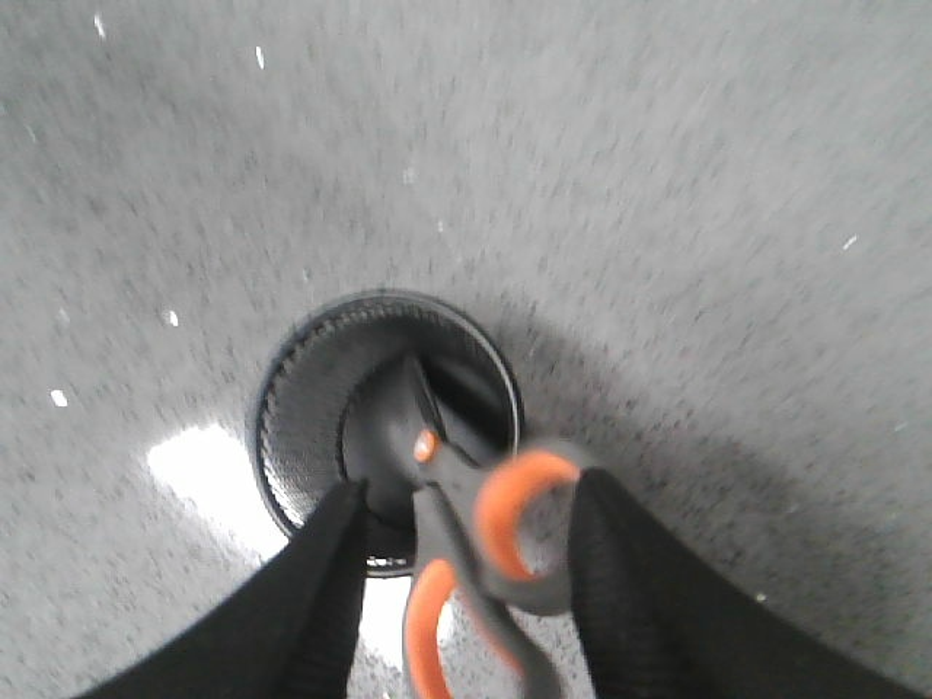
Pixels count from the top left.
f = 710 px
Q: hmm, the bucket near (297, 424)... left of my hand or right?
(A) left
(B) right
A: (A) left
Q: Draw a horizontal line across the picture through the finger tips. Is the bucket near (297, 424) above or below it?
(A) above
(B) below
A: (A) above
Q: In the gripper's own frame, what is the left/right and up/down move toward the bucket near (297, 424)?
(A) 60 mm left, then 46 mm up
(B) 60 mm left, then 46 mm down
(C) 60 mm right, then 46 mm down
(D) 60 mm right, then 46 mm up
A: (B) 60 mm left, then 46 mm down
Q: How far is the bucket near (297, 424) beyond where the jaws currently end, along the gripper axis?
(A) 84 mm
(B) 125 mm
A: (B) 125 mm
